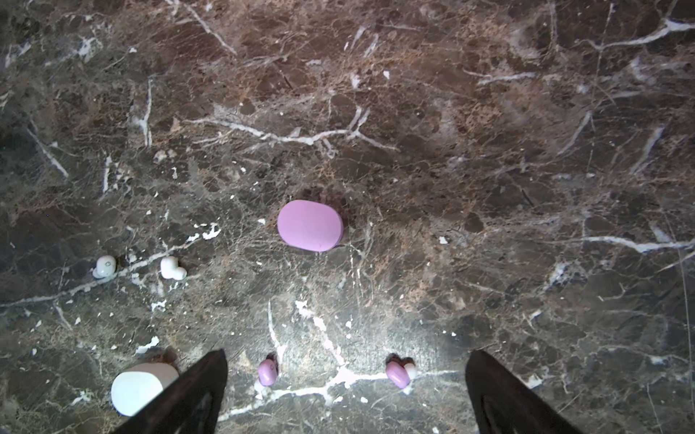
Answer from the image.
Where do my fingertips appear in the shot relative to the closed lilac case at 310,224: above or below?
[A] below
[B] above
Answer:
[A]
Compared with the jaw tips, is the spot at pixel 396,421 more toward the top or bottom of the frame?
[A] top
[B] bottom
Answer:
[B]
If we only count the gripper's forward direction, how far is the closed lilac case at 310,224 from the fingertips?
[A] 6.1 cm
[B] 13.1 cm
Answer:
[B]
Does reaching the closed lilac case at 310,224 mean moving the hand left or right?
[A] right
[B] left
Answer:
[B]
